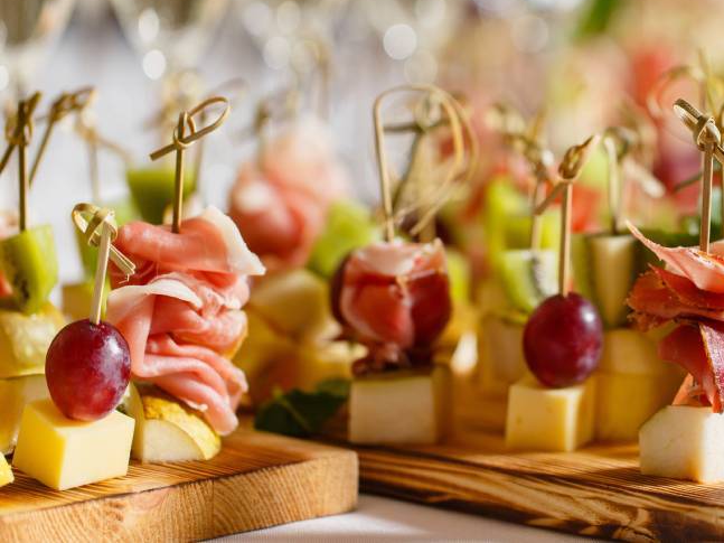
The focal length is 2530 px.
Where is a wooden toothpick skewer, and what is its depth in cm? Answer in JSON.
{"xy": [186, 141], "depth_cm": 57.7}
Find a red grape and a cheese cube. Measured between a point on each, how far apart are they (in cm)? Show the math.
Red grape: at (87, 370), depth ≈ 54.1 cm
Cheese cube: at (72, 447), depth ≈ 54.3 cm
Offset across the image ≈ 1.7 cm
Depth offset = 54.3 − 54.1 = 0.2 cm
Straight-line distance = √(offset across the image² + depth offset²) = √(1.7² + 0.2²) = 1.7 cm
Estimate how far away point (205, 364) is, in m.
0.584
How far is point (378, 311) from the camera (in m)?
0.624
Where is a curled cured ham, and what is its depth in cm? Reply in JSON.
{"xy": [186, 309], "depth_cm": 57.5}
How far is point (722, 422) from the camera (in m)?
0.570
